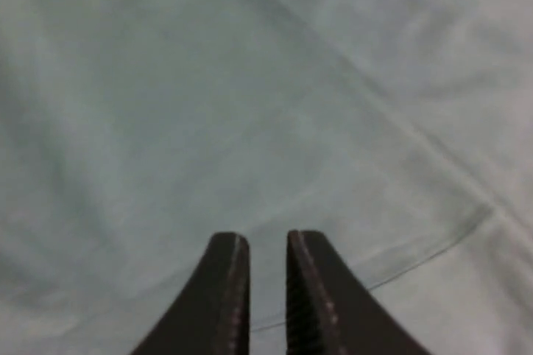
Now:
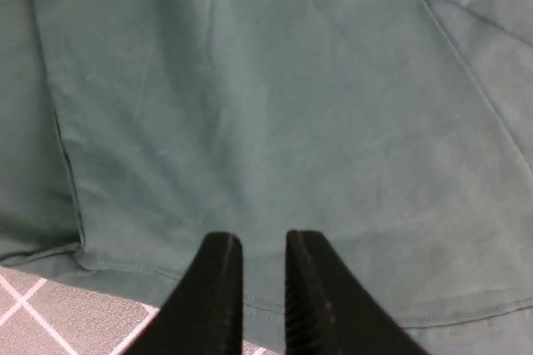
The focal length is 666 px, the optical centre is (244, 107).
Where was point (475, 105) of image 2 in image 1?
[321, 66]
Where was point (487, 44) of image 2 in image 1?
[320, 2]
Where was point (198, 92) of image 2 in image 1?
[38, 142]
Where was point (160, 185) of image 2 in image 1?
[25, 248]
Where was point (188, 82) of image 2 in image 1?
[25, 135]
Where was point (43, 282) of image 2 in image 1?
out of view
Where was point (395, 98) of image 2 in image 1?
[239, 85]
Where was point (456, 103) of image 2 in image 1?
[301, 70]
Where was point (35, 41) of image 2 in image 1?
out of view
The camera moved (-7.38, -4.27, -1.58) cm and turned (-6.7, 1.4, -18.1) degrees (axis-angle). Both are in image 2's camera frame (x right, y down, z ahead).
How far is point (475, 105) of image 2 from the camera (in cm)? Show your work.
In image 1: (321, 66)
Lens distortion: small
Without the rotation = (321, 66) rotated by (6.7, -1.4, 18.1) degrees = (327, 12)
Parallax in x = 327 - 475 = -148 px
Pixels from centre = 327 - 244 = 83 px
Depth = (focal length · move right - pixels from centre · move ahead) / parallax = (666 · (-7.38) - 83 · (-1.58)) / (-148) = (-4915.08 - (-131.14)) / (-148) = -4783.94 / (-148) = 32.3 cm
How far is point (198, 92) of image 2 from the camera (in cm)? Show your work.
In image 1: (38, 142)
Lens distortion: small
Without the rotation = (38, 142) rotated by (6.7, -1.4, 18.1) degrees = (31, -4)
Parallax in x = 31 - 198 = -167 px
Pixels from centre = 31 - 244 = -213 px
Depth = (focal length · move right - pixels from centre · move ahead) / parallax = (666 · (-7.38) - (-213) · (-1.58)) / (-167) = (-4915.08 - 336.54) / (-167) = -5251.62 / (-167) = 31.4 cm
